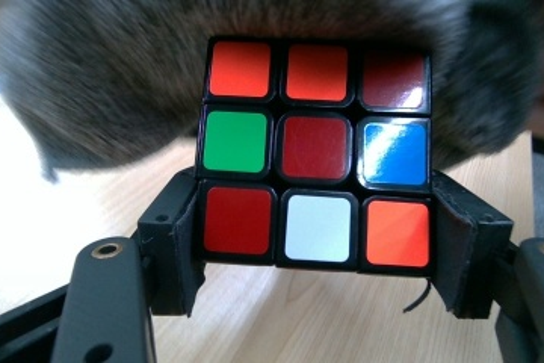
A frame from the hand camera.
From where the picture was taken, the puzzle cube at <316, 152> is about 0.085 metres away.
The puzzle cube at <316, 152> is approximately 0.059 metres in width.
